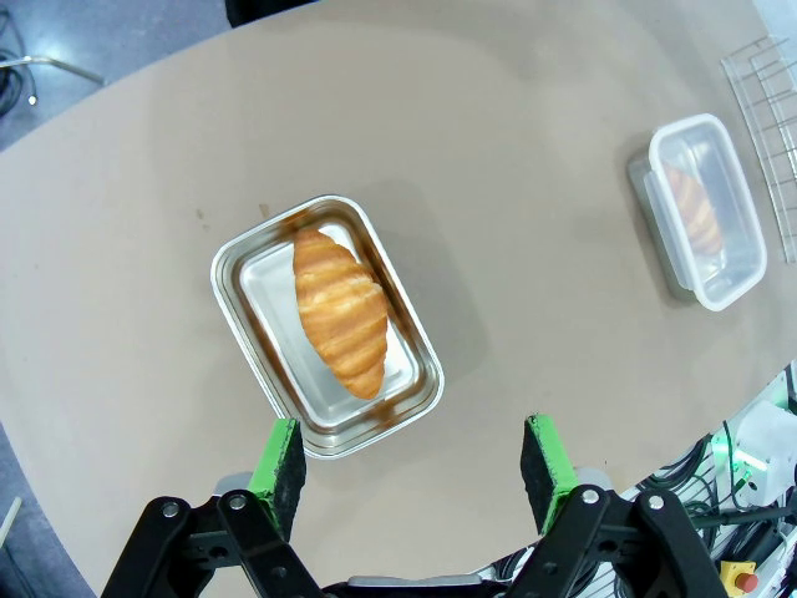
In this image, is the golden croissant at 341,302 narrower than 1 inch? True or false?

False.

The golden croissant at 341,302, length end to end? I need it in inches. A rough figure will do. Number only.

5

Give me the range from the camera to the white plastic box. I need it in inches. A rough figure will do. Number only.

15

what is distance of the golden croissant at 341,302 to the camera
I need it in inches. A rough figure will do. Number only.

13

